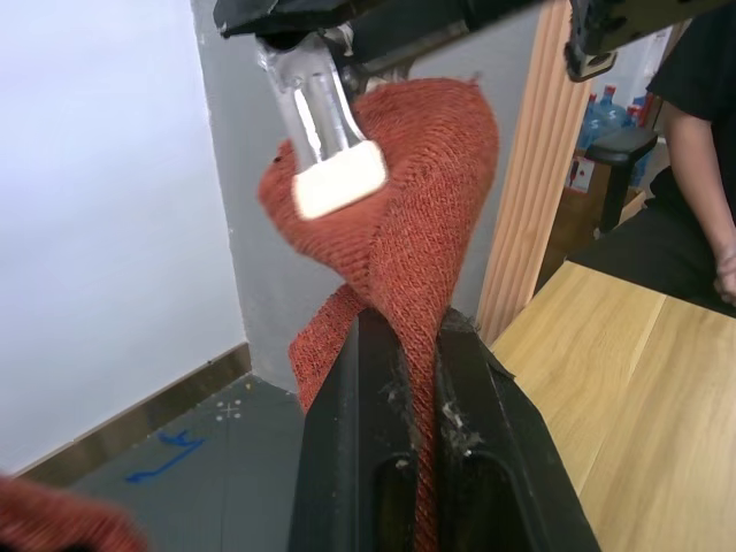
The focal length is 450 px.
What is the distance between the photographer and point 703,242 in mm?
893

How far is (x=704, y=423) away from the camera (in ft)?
0.993

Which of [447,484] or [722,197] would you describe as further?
[722,197]

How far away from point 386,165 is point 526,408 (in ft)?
0.201

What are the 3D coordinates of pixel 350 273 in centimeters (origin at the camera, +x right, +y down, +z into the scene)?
(-0.3, 0.0, 9.6)

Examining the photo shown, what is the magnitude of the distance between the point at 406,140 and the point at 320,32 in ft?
0.122

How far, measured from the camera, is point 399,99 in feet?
0.381

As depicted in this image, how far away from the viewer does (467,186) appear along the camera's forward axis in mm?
93

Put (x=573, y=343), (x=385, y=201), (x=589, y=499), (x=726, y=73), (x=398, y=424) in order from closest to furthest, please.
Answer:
(x=398, y=424)
(x=385, y=201)
(x=589, y=499)
(x=573, y=343)
(x=726, y=73)

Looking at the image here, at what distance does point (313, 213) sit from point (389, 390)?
0.062 metres

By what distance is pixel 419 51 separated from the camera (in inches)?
4.63

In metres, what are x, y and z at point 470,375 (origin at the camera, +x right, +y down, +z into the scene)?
(0.016, 0.016, 0.068)

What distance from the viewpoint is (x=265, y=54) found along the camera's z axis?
0.122m

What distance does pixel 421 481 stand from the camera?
0.221ft

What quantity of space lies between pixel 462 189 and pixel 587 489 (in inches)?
9.97

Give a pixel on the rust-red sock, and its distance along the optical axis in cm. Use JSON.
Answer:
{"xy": [414, 217], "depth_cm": 8.7}

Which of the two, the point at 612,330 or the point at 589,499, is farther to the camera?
the point at 612,330

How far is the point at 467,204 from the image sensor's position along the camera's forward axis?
0.091 m
